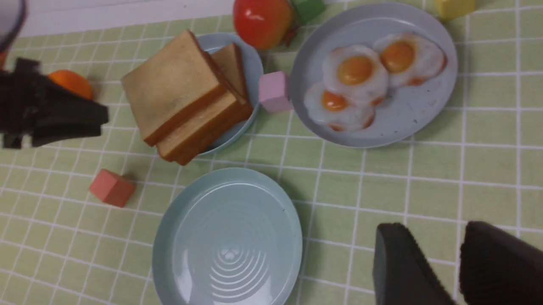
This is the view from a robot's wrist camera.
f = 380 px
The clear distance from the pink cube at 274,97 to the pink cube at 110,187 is 214 mm.
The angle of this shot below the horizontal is 58 degrees.
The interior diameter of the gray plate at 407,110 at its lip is 179 mm.
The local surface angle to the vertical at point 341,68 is 76 degrees.
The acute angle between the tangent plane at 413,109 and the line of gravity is 85 degrees.
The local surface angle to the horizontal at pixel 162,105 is 7 degrees.
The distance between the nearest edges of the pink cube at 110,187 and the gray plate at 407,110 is 247 mm.
